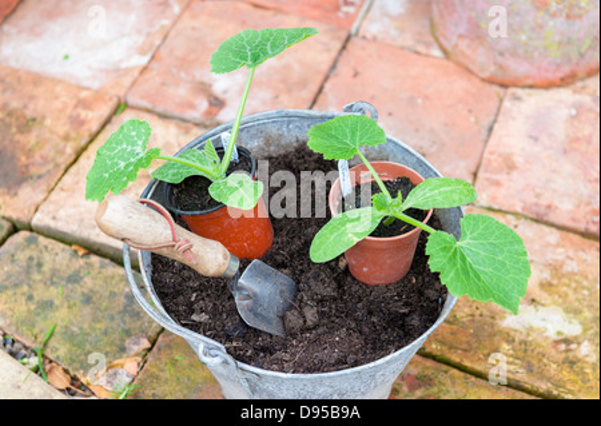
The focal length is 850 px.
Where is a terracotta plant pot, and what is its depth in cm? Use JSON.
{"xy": [374, 249], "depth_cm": 75.1}
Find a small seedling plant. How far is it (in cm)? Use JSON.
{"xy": [206, 159], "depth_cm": 73.8}
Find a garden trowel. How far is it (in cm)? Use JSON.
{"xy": [201, 257], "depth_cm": 71.0}
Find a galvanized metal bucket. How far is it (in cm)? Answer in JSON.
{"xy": [267, 381], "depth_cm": 72.7}
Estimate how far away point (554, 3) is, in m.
1.06
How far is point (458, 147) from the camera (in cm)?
104.7
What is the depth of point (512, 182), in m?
1.03
